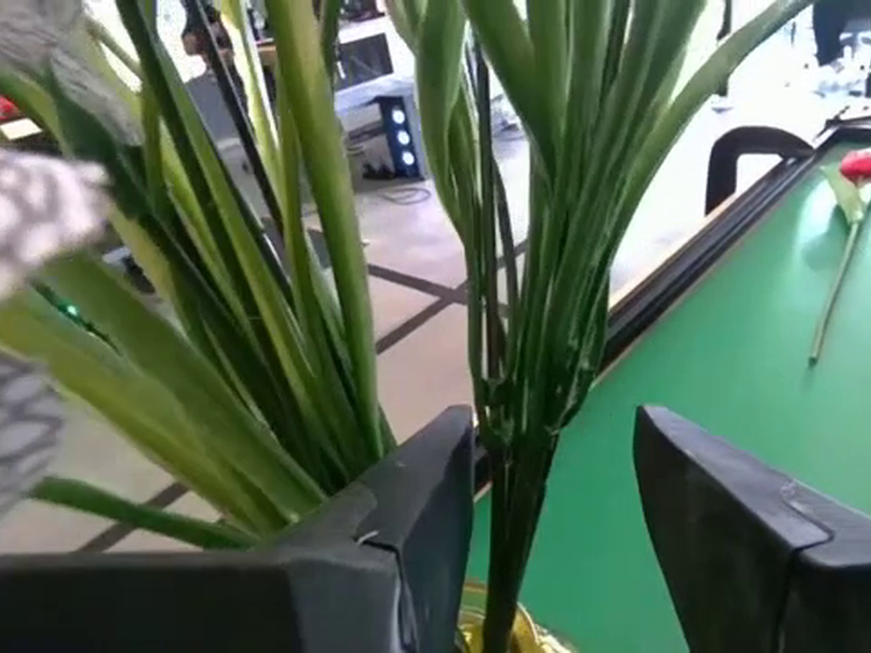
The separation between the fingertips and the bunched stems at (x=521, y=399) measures 0.014 m.
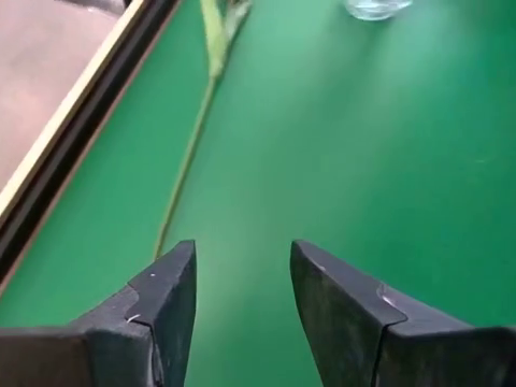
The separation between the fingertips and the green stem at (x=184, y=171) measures 0.191 m.
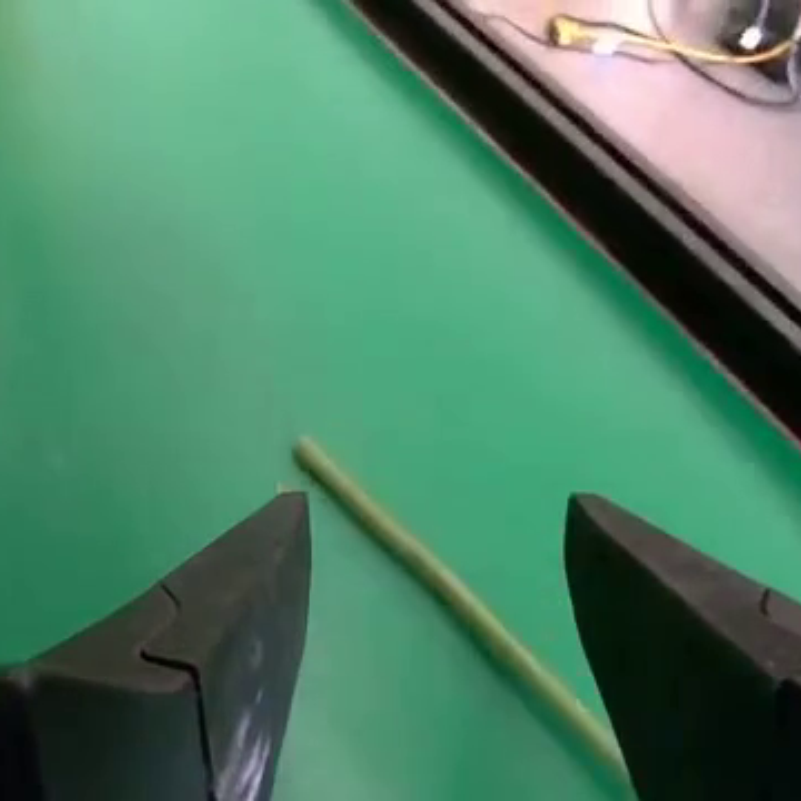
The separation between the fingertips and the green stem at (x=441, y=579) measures 0.041 m.
